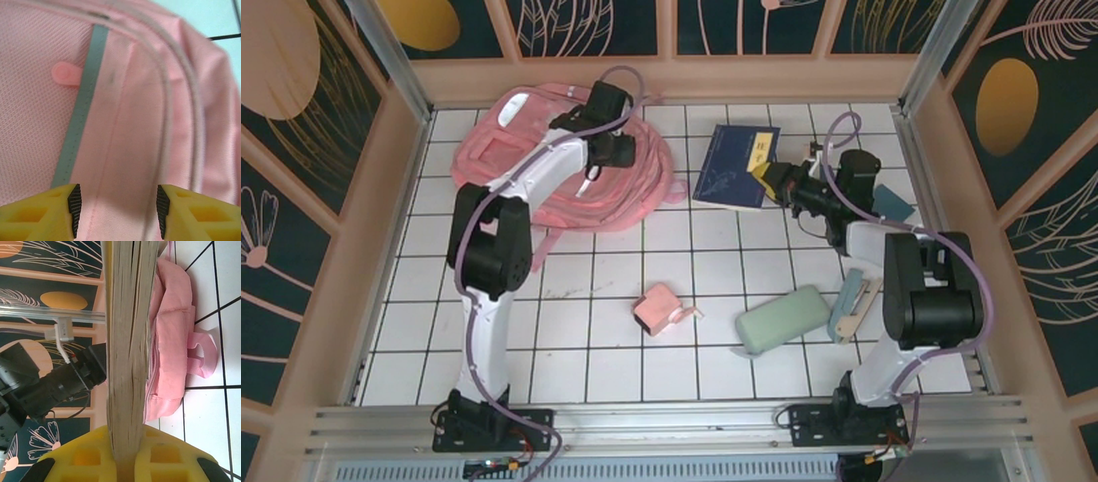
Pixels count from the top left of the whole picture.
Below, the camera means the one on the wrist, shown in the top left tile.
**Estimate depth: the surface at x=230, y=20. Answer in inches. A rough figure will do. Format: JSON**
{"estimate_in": 8}

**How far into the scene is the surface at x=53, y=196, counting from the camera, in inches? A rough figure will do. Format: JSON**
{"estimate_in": 3}

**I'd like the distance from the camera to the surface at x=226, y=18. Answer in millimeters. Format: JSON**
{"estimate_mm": 208}

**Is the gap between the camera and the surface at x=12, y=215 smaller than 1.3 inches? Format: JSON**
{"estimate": false}

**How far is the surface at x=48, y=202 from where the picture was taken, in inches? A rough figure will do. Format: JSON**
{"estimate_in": 3}

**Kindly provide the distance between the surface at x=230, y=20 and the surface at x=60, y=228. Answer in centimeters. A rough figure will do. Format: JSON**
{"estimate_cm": 24}

